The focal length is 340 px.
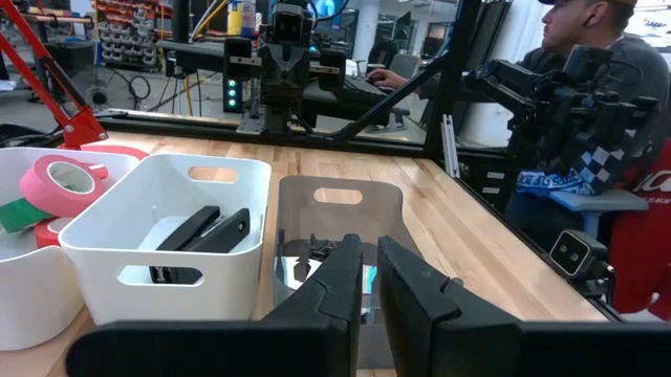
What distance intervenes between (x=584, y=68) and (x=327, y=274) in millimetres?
896

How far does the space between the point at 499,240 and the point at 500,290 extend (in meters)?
0.131

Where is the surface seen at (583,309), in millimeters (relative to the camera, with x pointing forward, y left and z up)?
(375, -273, -131)

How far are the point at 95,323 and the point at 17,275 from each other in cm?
7.1

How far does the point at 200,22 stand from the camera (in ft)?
4.320

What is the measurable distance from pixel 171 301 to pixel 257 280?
6.7 cm

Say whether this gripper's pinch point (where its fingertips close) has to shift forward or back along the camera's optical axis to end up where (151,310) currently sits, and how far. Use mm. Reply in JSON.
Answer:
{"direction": "forward", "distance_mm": 148}

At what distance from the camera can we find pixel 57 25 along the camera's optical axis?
3.373 metres

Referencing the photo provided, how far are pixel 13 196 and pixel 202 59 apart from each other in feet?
2.892

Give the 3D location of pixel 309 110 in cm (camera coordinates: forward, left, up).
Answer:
(99.2, 8.4, 23.8)

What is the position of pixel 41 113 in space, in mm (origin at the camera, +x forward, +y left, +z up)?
(2988, 2646, 698)

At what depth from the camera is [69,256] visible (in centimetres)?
23.0

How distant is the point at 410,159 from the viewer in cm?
80.2

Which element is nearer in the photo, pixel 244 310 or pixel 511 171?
pixel 244 310

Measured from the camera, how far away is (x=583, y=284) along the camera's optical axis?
408 mm

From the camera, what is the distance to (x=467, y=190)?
66.9cm

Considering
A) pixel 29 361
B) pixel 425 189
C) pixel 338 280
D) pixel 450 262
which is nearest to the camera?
pixel 338 280

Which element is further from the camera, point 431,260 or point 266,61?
point 266,61

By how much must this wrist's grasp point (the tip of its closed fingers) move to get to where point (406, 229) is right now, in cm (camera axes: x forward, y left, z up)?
(31.4, -7.4, -2.8)

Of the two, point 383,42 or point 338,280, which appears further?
point 383,42

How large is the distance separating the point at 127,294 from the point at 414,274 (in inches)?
9.89

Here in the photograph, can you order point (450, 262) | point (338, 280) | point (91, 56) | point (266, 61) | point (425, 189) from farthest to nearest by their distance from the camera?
1. point (91, 56)
2. point (425, 189)
3. point (266, 61)
4. point (450, 262)
5. point (338, 280)

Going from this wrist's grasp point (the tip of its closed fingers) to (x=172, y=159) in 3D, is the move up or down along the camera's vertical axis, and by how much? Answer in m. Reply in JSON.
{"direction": "up", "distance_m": 0.058}

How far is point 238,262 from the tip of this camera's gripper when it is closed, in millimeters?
161

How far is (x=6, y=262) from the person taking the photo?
0.210 m

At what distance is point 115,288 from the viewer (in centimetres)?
24.6

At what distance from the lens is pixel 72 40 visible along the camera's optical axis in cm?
342.2
